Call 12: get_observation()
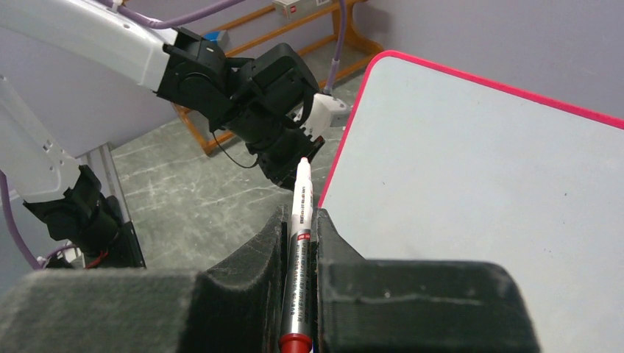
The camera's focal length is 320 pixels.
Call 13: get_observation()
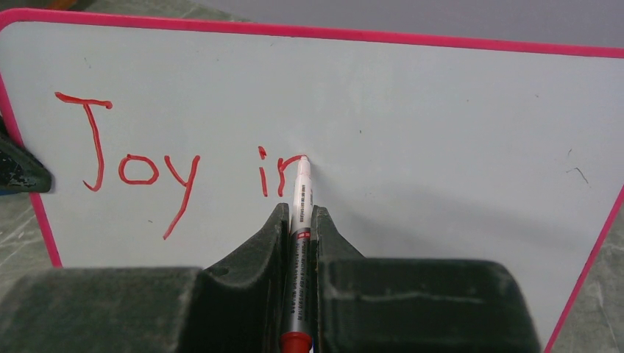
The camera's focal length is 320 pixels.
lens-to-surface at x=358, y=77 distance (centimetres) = 18.3
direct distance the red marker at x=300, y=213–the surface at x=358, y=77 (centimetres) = 8.8
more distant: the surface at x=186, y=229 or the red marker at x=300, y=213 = surface at x=186, y=229
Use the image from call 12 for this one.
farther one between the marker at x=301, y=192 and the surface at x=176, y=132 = surface at x=176, y=132
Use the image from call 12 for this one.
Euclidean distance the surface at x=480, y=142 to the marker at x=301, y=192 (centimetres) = 17.4
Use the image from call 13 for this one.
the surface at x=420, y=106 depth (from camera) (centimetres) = 19.3
